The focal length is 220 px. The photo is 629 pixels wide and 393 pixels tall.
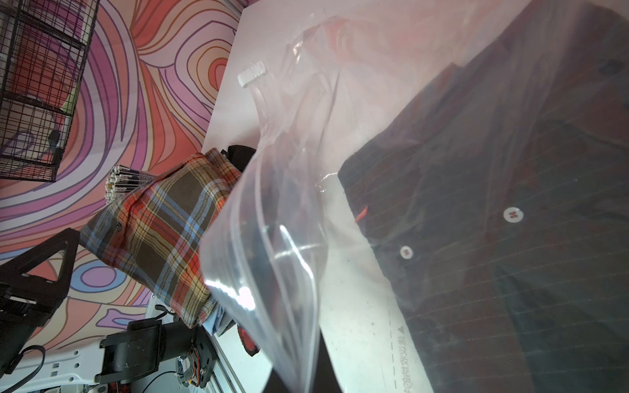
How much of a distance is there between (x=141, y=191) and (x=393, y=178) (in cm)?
33.7

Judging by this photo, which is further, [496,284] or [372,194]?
[372,194]

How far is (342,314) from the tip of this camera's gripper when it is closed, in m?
0.19

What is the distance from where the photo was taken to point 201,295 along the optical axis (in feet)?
0.93

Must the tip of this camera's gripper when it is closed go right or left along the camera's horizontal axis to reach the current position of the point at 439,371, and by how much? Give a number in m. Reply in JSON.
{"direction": "right", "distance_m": 0.102}

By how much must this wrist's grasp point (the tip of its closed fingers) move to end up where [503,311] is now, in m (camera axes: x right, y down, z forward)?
(0.137, 0.024, 0.057)

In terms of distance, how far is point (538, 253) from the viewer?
148 millimetres

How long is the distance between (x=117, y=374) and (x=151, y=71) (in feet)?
2.04

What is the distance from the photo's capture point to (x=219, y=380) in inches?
15.74

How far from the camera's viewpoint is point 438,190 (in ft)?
0.64

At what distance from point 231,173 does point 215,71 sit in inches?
20.06

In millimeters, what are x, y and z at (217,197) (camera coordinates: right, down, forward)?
(-110, 2, 274)

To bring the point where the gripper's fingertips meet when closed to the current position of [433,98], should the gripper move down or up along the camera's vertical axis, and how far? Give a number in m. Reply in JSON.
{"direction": "up", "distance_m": 0.146}

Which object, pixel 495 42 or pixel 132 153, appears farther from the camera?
pixel 132 153

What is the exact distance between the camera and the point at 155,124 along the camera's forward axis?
611 mm

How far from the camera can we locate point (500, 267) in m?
0.16

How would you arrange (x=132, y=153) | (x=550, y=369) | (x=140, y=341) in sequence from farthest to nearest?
(x=132, y=153) > (x=140, y=341) > (x=550, y=369)

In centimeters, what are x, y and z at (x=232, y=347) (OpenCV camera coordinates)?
(-13.1, 25.4, 39.7)

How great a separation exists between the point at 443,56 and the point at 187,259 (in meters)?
0.38

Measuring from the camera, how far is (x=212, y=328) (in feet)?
1.07

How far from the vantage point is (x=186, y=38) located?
60.9cm

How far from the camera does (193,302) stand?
0.948 ft

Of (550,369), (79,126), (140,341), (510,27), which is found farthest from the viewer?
(79,126)

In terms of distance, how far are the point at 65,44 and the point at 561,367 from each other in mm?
787

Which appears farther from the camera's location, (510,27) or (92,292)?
(92,292)

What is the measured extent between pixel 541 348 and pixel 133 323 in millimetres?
566

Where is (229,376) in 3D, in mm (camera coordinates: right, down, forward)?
(-132, 294, 384)
